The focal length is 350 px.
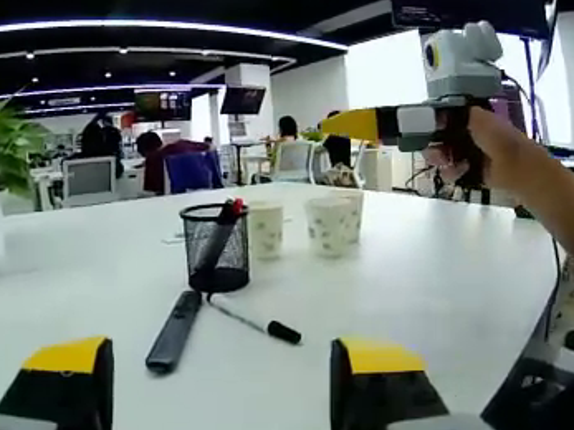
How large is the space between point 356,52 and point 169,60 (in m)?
3.24

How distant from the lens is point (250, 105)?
12.762 feet

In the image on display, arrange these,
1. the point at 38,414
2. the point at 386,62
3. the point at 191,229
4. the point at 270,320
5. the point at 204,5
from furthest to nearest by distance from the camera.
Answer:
the point at 386,62
the point at 204,5
the point at 191,229
the point at 270,320
the point at 38,414

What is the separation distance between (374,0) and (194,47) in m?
2.95

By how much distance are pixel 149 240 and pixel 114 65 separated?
5.73 metres

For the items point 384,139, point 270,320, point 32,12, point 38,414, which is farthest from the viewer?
point 32,12

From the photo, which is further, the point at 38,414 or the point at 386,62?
the point at 386,62

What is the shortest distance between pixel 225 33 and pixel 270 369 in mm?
5717

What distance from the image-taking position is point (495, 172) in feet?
0.95

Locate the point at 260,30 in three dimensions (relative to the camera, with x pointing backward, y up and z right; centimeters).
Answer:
(-457.0, 266.1, -28.8)

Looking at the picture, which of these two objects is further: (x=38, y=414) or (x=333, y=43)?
(x=333, y=43)

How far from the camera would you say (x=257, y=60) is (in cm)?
568.9

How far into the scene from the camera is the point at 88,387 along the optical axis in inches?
2.76

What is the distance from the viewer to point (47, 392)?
0.06 m

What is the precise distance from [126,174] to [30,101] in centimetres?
338.0

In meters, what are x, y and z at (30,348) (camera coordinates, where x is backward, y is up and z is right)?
(-0.254, -0.138, -0.240)

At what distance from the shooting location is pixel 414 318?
0.34 m

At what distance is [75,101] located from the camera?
191.64 inches

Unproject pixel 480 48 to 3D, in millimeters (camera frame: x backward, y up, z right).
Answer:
(-258, 142, 186)

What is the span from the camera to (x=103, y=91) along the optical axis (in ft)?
16.74

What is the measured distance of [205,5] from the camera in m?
3.83

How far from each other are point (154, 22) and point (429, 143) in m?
4.46

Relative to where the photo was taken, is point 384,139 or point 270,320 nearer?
point 384,139
